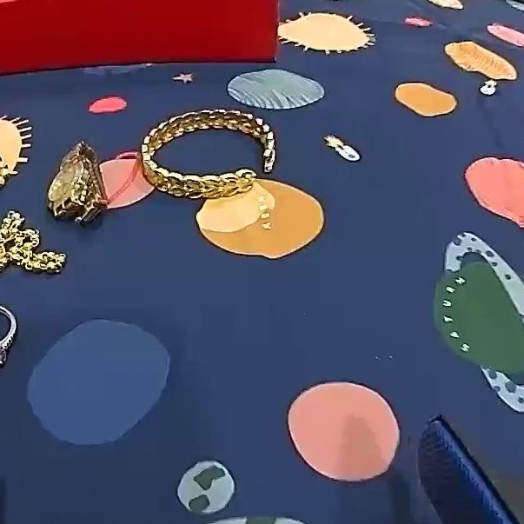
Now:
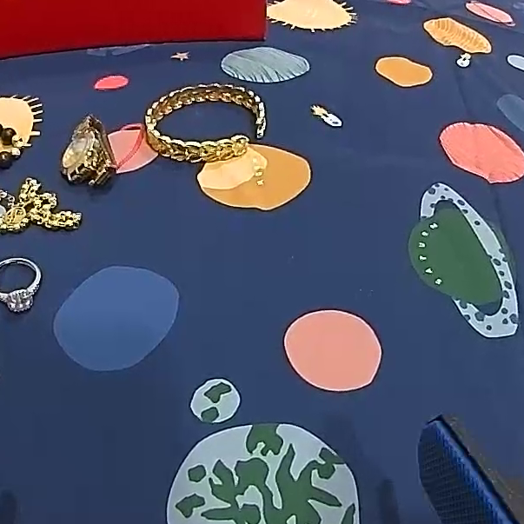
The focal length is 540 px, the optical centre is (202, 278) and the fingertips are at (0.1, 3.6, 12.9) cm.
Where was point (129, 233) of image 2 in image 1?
[120, 279]
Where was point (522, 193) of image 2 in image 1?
out of view
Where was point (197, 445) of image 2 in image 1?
out of view
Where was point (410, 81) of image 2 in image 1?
[432, 110]
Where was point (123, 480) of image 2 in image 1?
out of view
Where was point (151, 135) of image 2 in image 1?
[147, 167]
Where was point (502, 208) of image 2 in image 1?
out of view
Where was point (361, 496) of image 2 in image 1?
out of view
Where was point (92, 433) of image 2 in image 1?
[65, 518]
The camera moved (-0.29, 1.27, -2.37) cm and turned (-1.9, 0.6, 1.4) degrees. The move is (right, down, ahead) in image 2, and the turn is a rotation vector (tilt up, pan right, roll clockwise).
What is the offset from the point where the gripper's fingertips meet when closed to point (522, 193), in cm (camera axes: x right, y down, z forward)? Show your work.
Match in image 1: out of view, so can't triangulate
Depth: about 20.9 cm
Right of the camera: about 14.3 cm
Down from the camera: about -3.8 cm
From the fingertips = (right, down, depth) - fingertips = (14.3, -3.8, 20.9) - (0.1, 3.6, 12.9) = (14.2, -7.4, 8.0) cm
Between the fingers? no
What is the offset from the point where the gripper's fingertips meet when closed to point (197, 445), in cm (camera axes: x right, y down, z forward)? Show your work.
Match in image 1: out of view, so can't triangulate
Depth: about 14.6 cm
Right of the camera: about -0.1 cm
Down from the camera: about 4.7 cm
From the fingertips = (right, down, depth) - fingertips = (-0.1, 4.7, 14.6) - (0.1, 3.6, 12.9) = (-0.2, 1.1, 1.7) cm
Between the fingers? maybe
